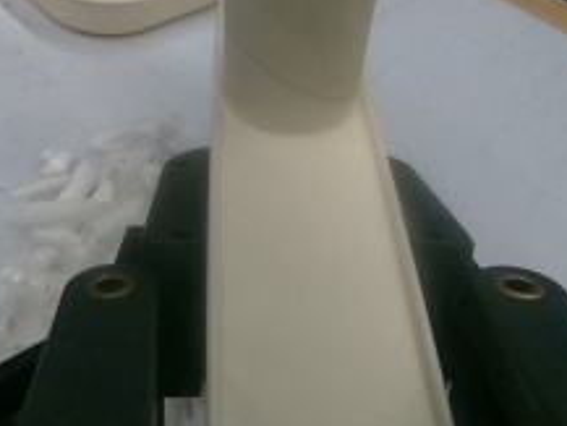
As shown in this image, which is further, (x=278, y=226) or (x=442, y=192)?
(x=442, y=192)

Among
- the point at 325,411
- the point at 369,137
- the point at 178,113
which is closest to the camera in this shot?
the point at 325,411

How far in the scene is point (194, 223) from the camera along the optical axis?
87 mm

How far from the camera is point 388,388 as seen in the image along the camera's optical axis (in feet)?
0.234

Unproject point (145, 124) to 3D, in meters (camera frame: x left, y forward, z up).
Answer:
(0.054, 0.218, 0.035)

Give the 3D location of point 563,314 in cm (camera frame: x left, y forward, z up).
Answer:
(-3.3, 7.0, -1.2)

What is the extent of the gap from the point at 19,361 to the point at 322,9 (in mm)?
62

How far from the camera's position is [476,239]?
0.724 ft

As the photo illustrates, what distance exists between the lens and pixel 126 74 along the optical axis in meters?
0.234

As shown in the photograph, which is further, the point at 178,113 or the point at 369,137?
the point at 178,113

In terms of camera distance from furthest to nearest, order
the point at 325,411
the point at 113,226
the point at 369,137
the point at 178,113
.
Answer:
1. the point at 178,113
2. the point at 113,226
3. the point at 369,137
4. the point at 325,411

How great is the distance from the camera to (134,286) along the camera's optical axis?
0.072m

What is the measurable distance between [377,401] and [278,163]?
0.127ft

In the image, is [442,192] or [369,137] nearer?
[369,137]

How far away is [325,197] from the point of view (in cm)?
8.8

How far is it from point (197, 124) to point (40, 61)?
73mm

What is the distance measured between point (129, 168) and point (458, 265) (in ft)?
0.476

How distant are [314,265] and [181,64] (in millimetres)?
189

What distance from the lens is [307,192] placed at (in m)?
0.088

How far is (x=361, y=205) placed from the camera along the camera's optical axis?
0.288 ft

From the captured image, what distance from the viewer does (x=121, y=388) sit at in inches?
2.21

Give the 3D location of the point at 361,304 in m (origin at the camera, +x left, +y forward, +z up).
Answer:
(-0.010, 0.078, -0.012)

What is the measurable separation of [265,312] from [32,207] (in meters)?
0.132
